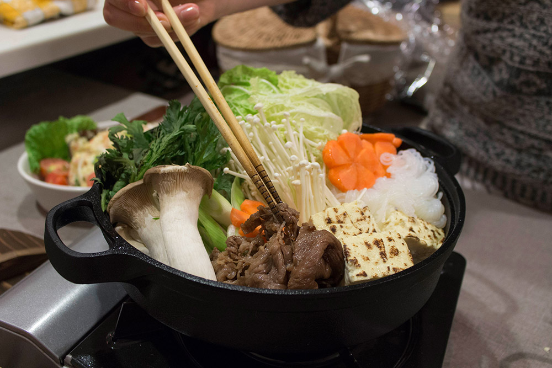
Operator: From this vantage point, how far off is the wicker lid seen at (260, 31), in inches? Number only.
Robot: 35.2
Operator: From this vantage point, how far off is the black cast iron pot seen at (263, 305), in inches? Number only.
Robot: 12.6
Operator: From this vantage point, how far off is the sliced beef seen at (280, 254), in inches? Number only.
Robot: 14.0
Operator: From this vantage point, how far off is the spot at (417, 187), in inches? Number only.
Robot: 17.6
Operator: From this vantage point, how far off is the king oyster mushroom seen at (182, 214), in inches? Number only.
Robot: 15.4
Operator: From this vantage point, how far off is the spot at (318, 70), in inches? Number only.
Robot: 33.5
